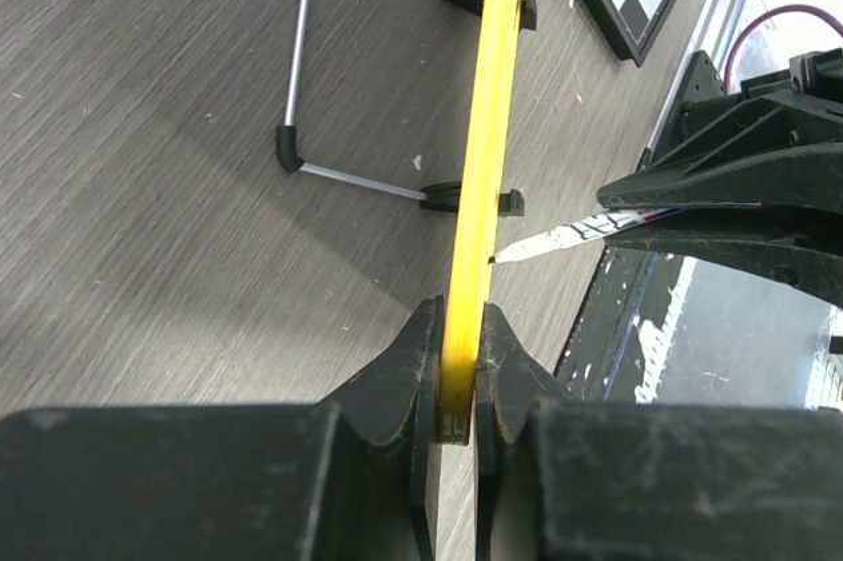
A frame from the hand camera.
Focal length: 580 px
the board at 473,250 is the destination; in depth from the camera, the white marker at 611,221 goes closer
Moving the board at 473,250 over to the white marker at 611,221 requires a horizontal shift in the frame to the right.
